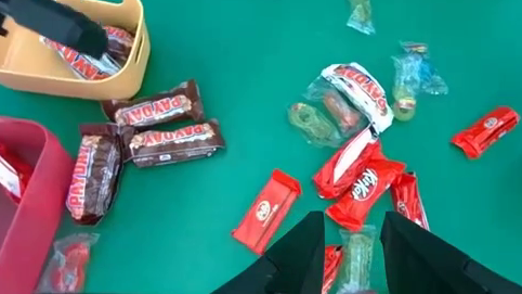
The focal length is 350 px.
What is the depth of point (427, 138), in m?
0.403
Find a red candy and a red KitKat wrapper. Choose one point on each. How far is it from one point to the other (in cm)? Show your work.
Red candy: at (347, 212), depth ≈ 35.0 cm
Red KitKat wrapper: at (498, 122), depth ≈ 40.1 cm
Offset in the image plane ≈ 20.4 cm
Depth offset = 40.1 - 35.0 = 5.1 cm
Straight-line distance = √(offset in the image plane² + depth offset²) = √(20.4² + 5.1²) = 21.0 cm
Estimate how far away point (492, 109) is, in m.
0.427
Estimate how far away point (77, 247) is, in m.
0.308
